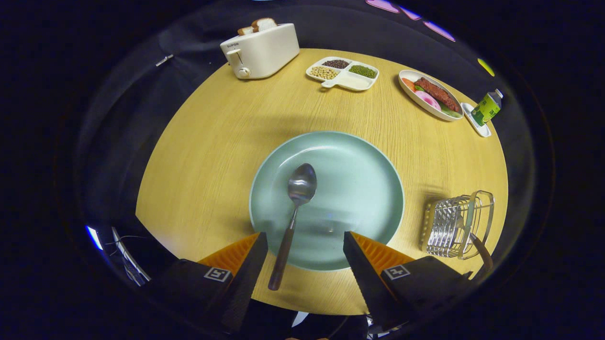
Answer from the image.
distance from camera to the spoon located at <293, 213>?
I'd estimate 19.8 cm.

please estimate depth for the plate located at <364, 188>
20.4 cm or so.

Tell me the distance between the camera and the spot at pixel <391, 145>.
It's about 22.8 cm away.

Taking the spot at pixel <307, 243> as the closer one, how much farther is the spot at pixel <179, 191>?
The spot at pixel <179, 191> sits 5.9 cm further back.

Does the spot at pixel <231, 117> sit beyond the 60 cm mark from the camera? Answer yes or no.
No.

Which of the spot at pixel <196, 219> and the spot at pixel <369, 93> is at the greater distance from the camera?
The spot at pixel <369, 93> sits farther back.

